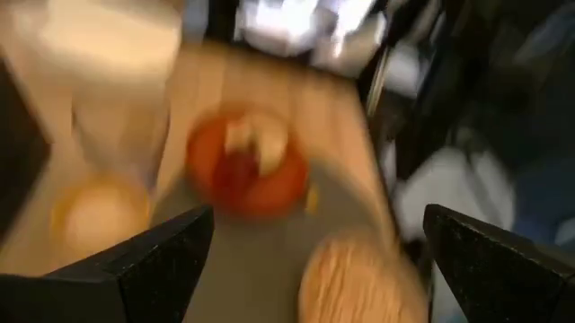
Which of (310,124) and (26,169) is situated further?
(310,124)

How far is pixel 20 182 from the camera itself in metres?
0.332

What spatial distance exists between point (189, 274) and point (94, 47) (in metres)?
0.540

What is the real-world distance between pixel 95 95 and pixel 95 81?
0.023 meters

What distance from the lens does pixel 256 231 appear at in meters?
0.448

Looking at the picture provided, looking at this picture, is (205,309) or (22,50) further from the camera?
(22,50)

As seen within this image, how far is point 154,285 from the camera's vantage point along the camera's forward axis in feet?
0.229

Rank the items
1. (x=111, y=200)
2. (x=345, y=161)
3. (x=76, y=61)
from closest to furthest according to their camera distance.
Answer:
(x=111, y=200)
(x=76, y=61)
(x=345, y=161)

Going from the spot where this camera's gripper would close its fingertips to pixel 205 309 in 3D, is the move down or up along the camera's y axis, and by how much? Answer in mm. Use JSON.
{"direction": "down", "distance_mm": 160}

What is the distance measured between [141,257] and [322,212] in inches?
18.38

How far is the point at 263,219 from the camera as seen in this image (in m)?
0.464

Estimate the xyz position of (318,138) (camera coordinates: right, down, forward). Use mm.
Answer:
(63, -57, 642)

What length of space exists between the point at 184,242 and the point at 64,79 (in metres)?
0.493

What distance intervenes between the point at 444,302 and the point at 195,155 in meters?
0.487

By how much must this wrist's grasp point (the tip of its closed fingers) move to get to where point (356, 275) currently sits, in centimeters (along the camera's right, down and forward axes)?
(8.3, 13.8, 29.8)

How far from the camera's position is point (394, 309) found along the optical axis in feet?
1.304

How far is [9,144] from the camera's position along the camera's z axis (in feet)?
0.994

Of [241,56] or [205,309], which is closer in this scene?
[205,309]

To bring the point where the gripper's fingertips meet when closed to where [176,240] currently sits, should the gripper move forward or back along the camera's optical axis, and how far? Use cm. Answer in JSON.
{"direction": "back", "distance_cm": 3.0}

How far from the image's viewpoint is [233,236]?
428 mm

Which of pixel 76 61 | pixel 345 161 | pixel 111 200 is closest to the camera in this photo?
pixel 111 200

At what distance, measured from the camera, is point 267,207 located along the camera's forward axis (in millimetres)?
465

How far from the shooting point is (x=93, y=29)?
48.0cm

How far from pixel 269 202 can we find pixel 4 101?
332 millimetres

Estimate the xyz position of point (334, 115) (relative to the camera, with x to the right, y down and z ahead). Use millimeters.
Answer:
(110, -121, 718)

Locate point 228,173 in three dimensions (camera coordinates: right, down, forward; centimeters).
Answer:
(-9.9, 1.5, 46.9)

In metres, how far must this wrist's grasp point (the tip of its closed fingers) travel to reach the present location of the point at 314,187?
0.439
